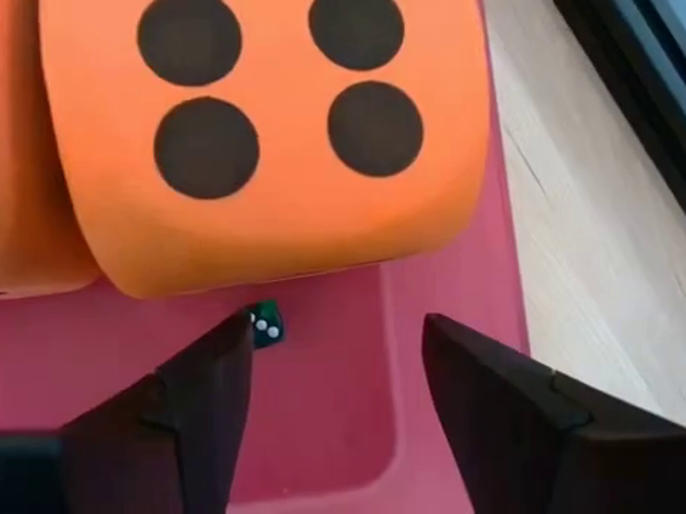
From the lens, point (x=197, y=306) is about 15 centimetres away.
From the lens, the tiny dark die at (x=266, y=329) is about 14 centimetres away.
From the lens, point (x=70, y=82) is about 7 centimetres away.
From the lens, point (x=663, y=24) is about 18 centimetres away.
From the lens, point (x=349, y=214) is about 8 centimetres away.
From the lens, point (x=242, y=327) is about 10 centimetres away.
